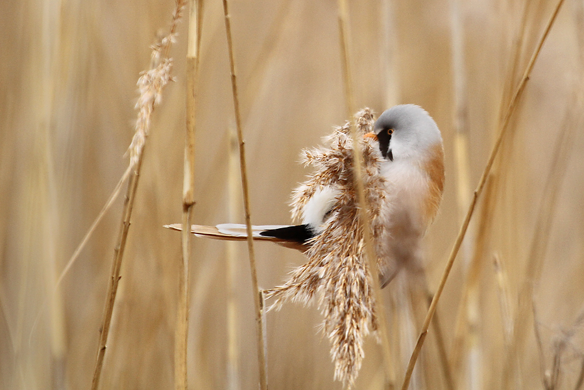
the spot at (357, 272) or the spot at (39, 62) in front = the spot at (357, 272)
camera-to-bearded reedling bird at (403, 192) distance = 34.7 cm
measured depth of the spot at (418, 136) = 34.6 cm
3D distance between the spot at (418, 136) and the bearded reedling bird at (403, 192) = 2.8 cm
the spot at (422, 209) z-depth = 35.4 cm
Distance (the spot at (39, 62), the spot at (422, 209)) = 22.9 cm
